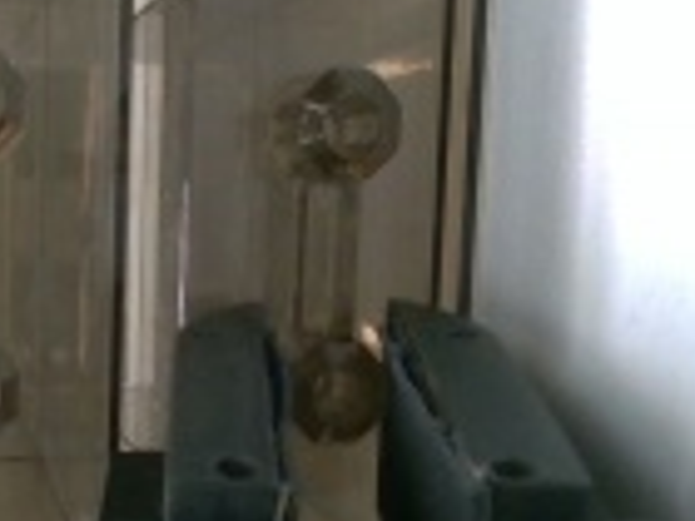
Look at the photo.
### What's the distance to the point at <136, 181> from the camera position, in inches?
~4.1 inches

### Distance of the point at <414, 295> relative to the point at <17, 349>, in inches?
~1.6 inches

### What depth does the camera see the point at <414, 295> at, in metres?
~0.110 metres

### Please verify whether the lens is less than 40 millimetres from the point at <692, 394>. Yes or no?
No

